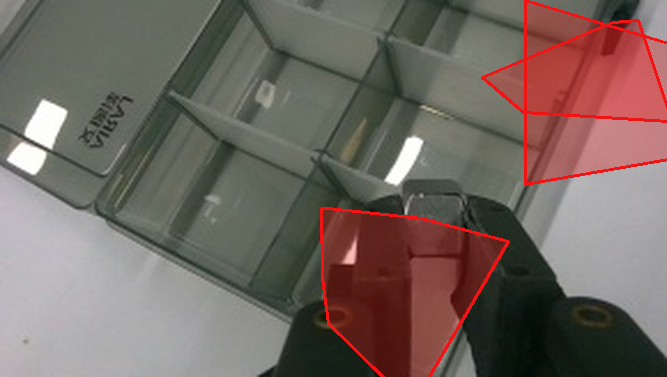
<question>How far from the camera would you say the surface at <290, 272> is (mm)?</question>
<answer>183 millimeters</answer>
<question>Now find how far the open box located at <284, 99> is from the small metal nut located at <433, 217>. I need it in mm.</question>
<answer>143 millimeters</answer>
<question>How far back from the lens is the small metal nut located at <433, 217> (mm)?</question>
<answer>90 millimeters</answer>
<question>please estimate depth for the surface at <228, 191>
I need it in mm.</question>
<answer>214 millimeters</answer>
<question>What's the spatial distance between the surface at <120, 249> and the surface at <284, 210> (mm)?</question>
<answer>73 millimeters</answer>
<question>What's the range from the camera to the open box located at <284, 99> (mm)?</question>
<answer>220 millimeters</answer>
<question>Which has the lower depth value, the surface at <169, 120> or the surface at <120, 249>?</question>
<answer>the surface at <169, 120></answer>
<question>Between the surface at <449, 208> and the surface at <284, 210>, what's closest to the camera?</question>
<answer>the surface at <449, 208></answer>
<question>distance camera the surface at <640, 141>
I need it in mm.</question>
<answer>179 millimeters</answer>
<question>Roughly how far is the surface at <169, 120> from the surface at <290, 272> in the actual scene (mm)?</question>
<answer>71 millimeters</answer>
